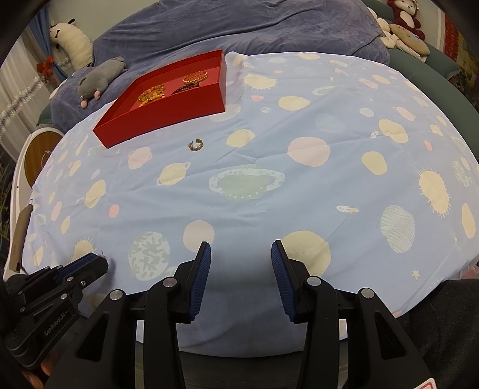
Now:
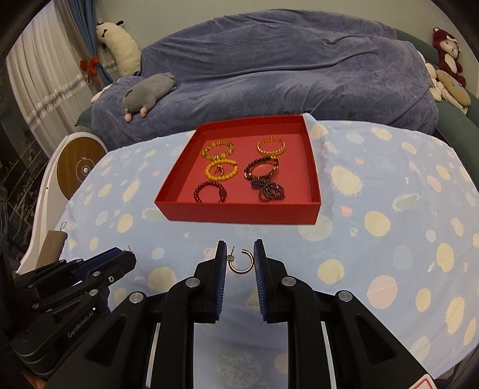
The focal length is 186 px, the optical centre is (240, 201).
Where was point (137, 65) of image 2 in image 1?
[90, 57]
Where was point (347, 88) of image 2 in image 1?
[287, 39]
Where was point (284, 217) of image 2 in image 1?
[192, 107]
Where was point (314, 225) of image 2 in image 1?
[224, 112]
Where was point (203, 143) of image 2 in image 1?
[141, 92]
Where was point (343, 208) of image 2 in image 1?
[254, 96]
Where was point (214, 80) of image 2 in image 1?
[161, 55]
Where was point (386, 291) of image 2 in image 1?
[314, 149]
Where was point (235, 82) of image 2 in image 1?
[179, 51]
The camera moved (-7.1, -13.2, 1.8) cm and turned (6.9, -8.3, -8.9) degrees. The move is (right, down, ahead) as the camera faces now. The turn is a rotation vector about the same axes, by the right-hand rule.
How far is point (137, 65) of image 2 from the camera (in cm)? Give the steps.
Match in image 1: (90, 57)
Lens distortion: too large to triangulate
Depth ≈ 116.8 cm
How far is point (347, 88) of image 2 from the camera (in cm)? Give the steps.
Match in image 1: (287, 39)
Lens distortion: too large to triangulate
Depth ≈ 66.4 cm
